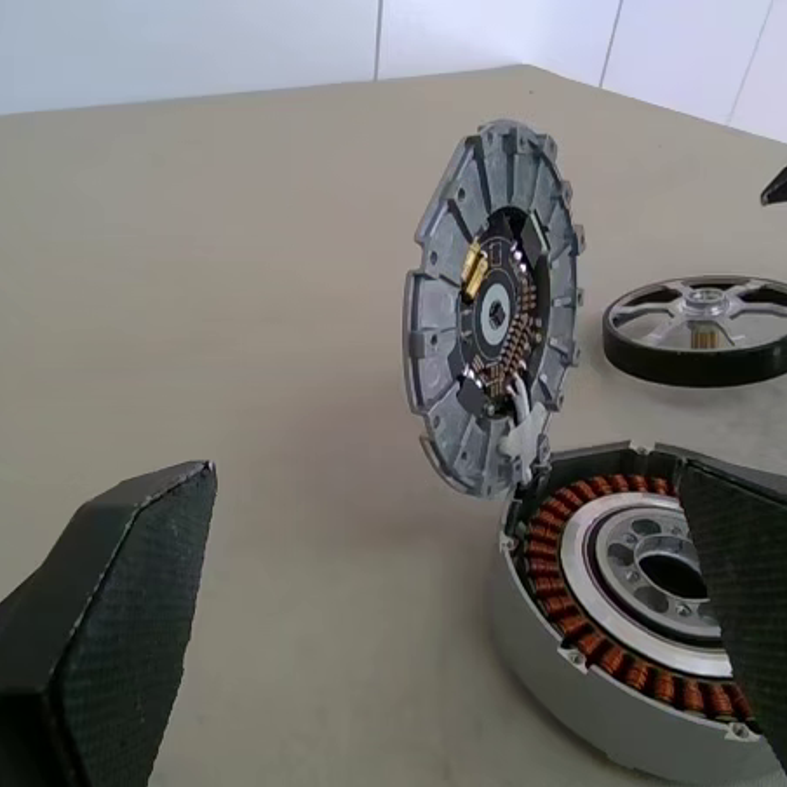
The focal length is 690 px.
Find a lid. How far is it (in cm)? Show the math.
Pixel: (491, 296)
Opposite edges: (479, 494), (504, 121)
Span in pixels = sqrt((504 - 479)**2 + (494 - 121)**2) = 374 px
True span ~ 7.9 cm
Depth = focal length * true span / span in pixels = 690 * 7.9 / 374 = 14.6 cm
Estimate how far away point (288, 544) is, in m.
0.174
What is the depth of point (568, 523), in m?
0.160
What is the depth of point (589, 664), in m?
0.132
